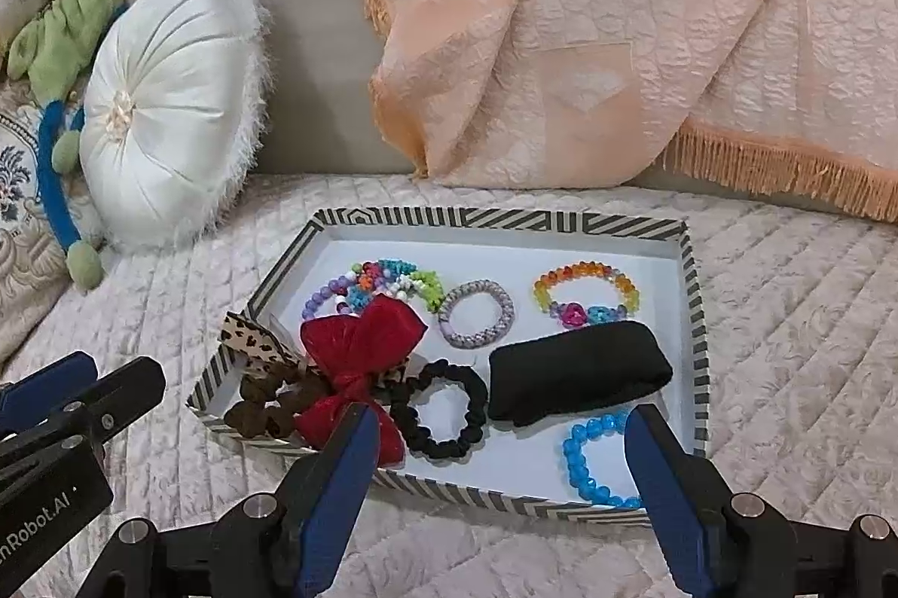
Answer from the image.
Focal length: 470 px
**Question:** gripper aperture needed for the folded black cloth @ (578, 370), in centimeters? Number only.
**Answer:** 4.9

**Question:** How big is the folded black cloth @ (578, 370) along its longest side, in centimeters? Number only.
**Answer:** 10.3

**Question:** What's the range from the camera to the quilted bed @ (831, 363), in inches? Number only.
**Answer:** 10.5

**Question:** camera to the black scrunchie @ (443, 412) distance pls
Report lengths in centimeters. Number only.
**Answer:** 28.7

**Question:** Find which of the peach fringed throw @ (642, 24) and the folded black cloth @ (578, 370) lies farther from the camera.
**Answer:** peach fringed throw

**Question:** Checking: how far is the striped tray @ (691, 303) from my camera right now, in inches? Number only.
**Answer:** 11.6

